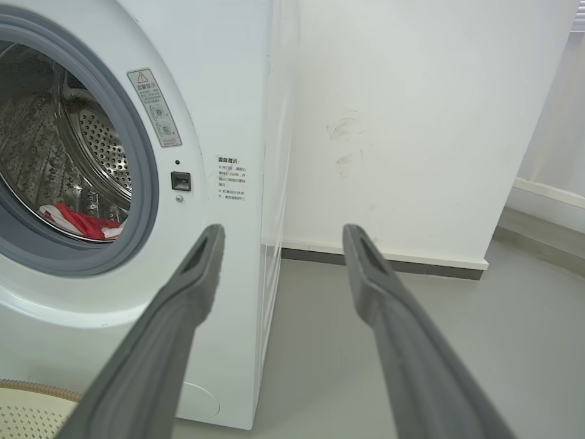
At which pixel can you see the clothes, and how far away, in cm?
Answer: <80, 221>, 53.3 cm
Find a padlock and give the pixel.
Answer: Not in frame
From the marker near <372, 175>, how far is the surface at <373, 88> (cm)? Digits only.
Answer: Not in view
